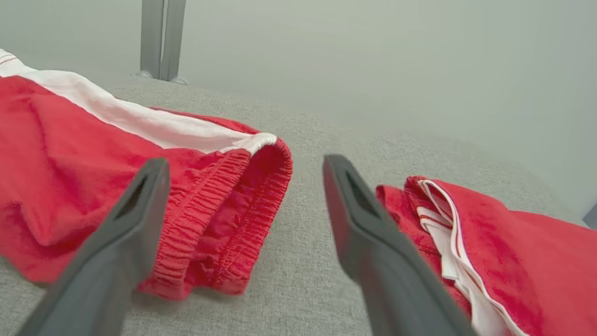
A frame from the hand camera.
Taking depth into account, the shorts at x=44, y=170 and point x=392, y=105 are 66 centimeters apart.
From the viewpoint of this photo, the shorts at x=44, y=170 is 21 centimeters away.
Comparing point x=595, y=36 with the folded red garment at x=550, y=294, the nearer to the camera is the folded red garment at x=550, y=294.
